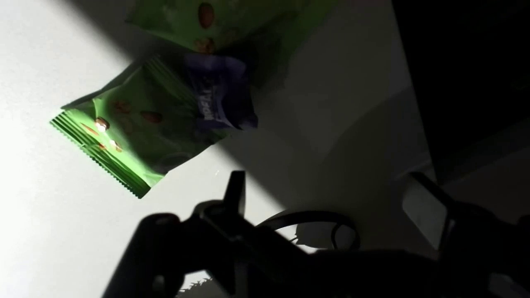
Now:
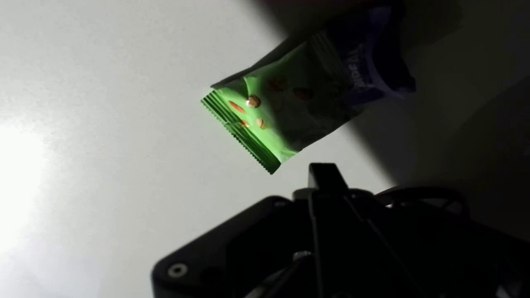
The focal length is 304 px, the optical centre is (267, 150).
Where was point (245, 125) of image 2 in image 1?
[104, 147]
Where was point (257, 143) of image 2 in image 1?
[121, 166]
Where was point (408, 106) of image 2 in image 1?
[274, 132]
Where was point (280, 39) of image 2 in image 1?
[126, 63]
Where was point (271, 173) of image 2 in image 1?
[140, 197]
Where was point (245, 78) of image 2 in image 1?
[94, 99]
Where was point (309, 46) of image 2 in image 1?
[147, 70]
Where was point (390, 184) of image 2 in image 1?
[279, 209]
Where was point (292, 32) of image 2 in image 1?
[137, 57]
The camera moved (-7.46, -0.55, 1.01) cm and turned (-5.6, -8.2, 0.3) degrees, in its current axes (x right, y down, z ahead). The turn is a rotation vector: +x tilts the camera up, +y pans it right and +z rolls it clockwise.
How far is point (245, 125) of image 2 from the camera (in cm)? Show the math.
Same point in image 1: (104, 147)
Lens distortion: small
Corrected for the turn = (104, 147) rotated by (5.6, 8.2, -0.3) degrees = (156, 119)
Disparity in x = 156 − 245 = -89 px
Pixels from centre = 156 − 267 = -111 px
Depth = (focal length × move right − pixels from centre × move ahead) / disparity = (304 × (-7.46) − (-111) × 1.01) / (-89) = (-2267.84 − (-112.11)) / (-89) = -2155.73 / (-89) = 24.2 cm
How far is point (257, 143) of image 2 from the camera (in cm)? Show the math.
Same point in image 1: (121, 166)
Lens distortion: small
Corrected for the turn = (121, 166) rotated by (5.6, 8.2, -0.3) degrees = (172, 137)
Disparity in x = 172 − 257 = -85 px
Pixels from centre = 172 − 267 = -95 px
Depth = (focal length × move right − pixels from centre × move ahead) / disparity = (304 × (-7.46) − (-95) × 1.01) / (-85) = (-2267.84 − (-95.95)) / (-85) = -2171.89 / (-85) = 25.6 cm
